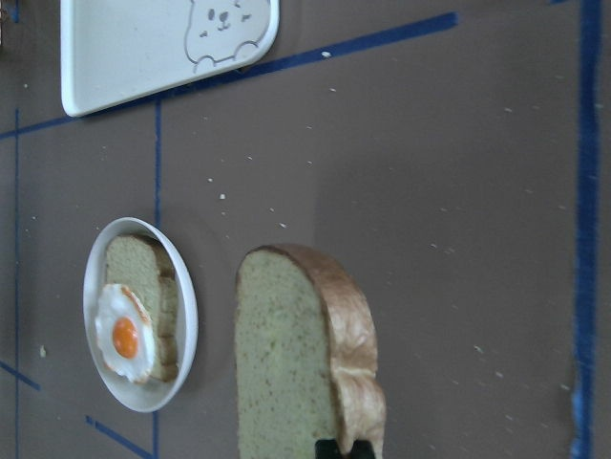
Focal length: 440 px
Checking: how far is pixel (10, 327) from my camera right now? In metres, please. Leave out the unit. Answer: 0.745
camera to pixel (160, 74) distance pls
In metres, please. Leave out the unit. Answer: 0.468
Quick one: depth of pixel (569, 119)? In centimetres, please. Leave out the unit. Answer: 24.0
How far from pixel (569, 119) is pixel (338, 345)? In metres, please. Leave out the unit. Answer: 0.191
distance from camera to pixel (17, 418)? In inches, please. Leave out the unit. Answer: 28.6
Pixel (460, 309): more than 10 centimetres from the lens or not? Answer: yes
